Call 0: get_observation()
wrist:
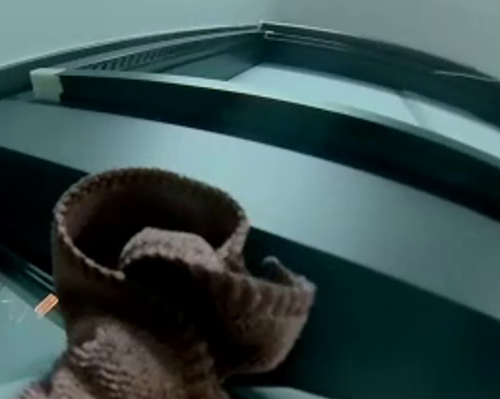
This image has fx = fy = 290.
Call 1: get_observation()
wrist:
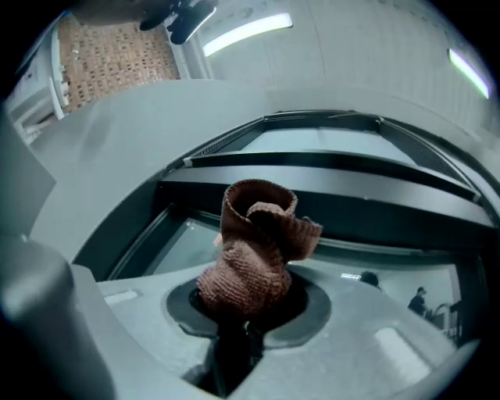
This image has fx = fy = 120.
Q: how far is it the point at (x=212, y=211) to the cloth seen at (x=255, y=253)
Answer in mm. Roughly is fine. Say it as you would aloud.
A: Two hundred fourteen millimetres
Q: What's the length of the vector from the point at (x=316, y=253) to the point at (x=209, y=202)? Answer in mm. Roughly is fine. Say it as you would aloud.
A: Two hundred forty-seven millimetres
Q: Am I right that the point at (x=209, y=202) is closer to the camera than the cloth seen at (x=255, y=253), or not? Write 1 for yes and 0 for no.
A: 0
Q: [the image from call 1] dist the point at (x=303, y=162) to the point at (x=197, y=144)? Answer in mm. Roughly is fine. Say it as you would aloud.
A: Four hundred fifteen millimetres
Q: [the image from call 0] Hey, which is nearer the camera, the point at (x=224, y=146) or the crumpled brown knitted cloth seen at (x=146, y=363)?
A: The crumpled brown knitted cloth seen at (x=146, y=363)
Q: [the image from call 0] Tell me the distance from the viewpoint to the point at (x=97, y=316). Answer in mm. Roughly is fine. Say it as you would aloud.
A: Sixty-one millimetres
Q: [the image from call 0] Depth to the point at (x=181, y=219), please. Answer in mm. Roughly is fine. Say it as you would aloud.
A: Eighty-seven millimetres
